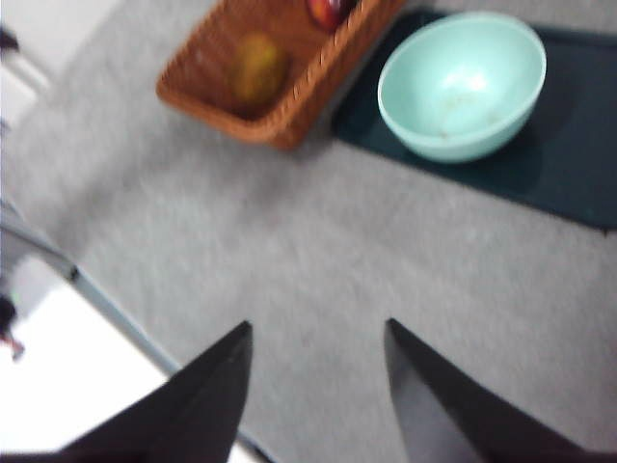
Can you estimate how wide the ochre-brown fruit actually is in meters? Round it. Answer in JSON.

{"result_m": 0.05}

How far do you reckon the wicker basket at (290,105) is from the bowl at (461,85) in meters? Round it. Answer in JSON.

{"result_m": 0.15}

